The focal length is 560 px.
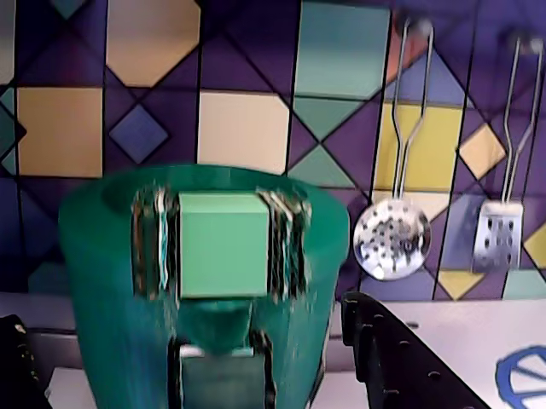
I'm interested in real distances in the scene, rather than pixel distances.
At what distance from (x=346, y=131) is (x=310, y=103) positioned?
0.028 meters

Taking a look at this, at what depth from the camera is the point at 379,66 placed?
1.064 feet

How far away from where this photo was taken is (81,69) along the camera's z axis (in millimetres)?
298

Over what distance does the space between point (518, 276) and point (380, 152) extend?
0.471ft

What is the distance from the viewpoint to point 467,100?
0.340 metres

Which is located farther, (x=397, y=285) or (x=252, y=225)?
(x=397, y=285)

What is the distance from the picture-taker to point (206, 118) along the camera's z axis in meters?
0.317

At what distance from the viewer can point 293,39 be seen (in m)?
0.311

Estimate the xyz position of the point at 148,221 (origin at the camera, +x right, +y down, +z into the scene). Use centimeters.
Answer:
(-3.0, 0.4, 11.6)

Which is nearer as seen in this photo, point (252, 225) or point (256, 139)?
point (252, 225)

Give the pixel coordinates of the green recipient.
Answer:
(111, 289)

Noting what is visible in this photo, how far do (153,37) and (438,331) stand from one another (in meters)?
0.247

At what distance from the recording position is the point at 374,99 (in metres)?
0.330

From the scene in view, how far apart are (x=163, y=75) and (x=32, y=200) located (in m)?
0.106

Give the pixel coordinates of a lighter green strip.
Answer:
[223,244]

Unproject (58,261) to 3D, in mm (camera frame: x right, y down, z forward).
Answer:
(-141, 36, 329)

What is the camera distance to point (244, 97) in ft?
1.039

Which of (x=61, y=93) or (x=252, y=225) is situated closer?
(x=252, y=225)

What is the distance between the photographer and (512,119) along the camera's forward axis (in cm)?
34.9
